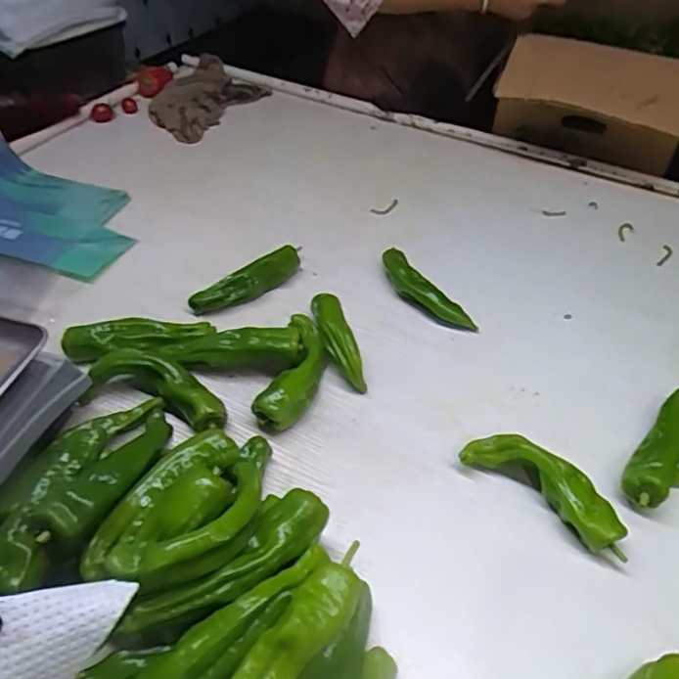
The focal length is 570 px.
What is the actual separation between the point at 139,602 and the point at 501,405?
0.40m

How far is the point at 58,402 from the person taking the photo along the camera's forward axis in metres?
0.53

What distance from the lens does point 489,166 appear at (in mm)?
928

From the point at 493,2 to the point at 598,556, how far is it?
740 millimetres

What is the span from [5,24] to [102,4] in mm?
199

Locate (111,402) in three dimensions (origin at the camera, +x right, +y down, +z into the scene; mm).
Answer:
(-252, 70, 627)

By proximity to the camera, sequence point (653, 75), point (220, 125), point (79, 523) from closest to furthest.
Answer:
1. point (79, 523)
2. point (653, 75)
3. point (220, 125)

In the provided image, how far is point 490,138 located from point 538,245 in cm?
27.7

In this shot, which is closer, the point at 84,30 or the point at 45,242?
the point at 45,242

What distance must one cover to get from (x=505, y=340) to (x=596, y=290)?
0.16 metres

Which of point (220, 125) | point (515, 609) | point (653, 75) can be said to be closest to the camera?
point (515, 609)

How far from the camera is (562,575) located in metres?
0.49

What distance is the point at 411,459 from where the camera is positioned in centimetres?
56.9

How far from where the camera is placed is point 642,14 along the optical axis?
1.06 metres

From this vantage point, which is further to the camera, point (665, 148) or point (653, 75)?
point (665, 148)

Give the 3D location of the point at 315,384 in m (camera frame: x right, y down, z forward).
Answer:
(-0.025, 0.047, 0.600)

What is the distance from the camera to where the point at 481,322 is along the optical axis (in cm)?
68.9

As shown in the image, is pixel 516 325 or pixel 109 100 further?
pixel 109 100

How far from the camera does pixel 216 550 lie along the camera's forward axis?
40.8 centimetres

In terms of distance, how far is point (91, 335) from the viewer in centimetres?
64.4

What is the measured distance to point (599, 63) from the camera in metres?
0.77

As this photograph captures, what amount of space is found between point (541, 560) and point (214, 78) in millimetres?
1080

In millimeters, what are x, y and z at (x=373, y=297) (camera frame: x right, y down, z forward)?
(42, -52, 713)
